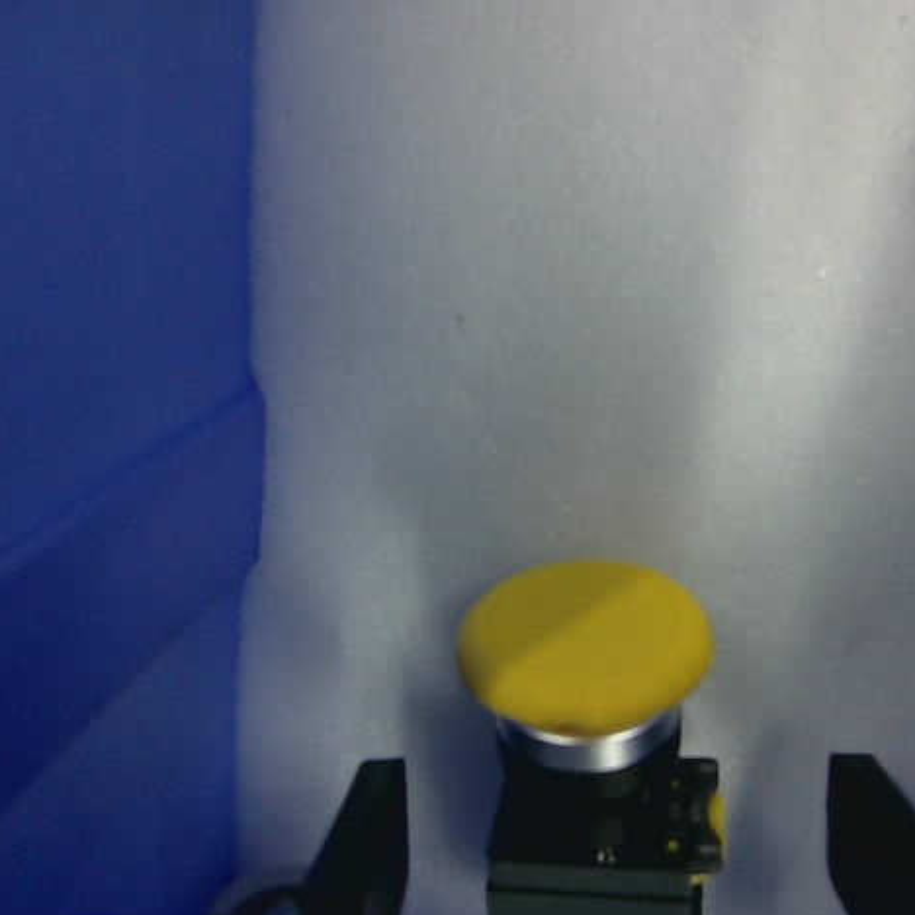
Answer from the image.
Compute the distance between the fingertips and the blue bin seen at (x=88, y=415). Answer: 10.6 cm
